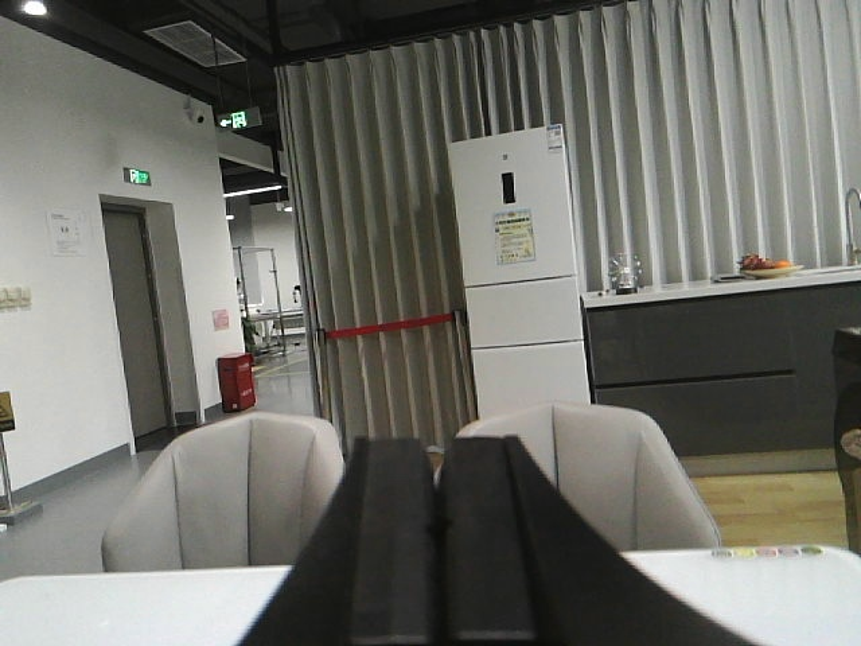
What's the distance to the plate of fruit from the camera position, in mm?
Depth: 3270 mm.
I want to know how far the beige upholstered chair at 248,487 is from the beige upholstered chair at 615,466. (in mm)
It's about 718 mm.
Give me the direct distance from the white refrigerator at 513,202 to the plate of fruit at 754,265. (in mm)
Just about 1224 mm.
